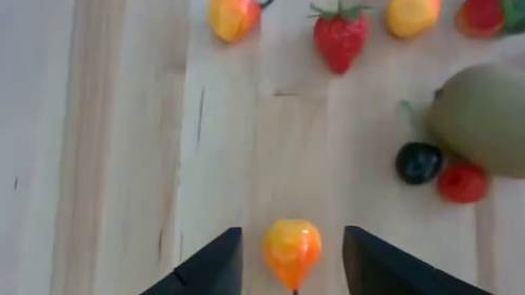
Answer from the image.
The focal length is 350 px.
- Which is closer to the tips of the gripper's fingers, the dark berry or the kiwi?
= dark berry
- To get the small orange pear over to the kiwi, would it have to go right or left in the image?
= right
- Regarding the picture, is the kiwi down or up from the small orange pear?
= up
